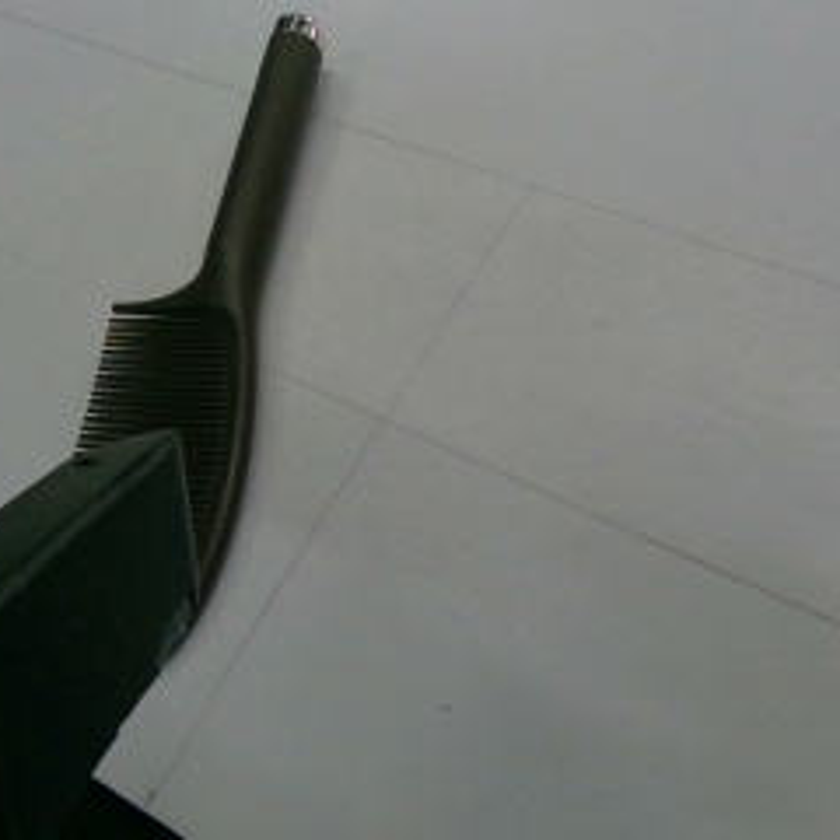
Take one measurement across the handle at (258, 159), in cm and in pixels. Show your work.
Actual span ≈ 1.7 cm
Edge pixels: (237, 153), (291, 168)
Span in the image = √((291 - 237)² + (168 - 153)²) = 56 px
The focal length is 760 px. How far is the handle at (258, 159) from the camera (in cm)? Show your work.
Depth = focal length × actual span / span in the image = 760 × 1.7 / 56 = 23.1 cm
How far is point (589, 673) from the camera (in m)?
0.179
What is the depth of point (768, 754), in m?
0.169
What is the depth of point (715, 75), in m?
0.259
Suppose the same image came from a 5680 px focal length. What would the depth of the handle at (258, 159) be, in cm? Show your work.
Depth = focal length × actual span / span in the image = 5680 × 1.7 / 56 = 172.4 cm
